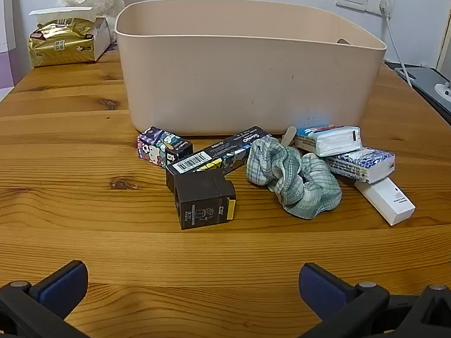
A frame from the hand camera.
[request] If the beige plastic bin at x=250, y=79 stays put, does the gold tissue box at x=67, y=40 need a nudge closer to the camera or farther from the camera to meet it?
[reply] closer
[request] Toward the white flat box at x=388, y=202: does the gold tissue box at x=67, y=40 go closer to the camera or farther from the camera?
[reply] closer
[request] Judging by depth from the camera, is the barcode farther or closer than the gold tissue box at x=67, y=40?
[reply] closer
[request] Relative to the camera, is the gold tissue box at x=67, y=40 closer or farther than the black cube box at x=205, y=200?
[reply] farther
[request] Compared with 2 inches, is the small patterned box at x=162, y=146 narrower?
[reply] yes
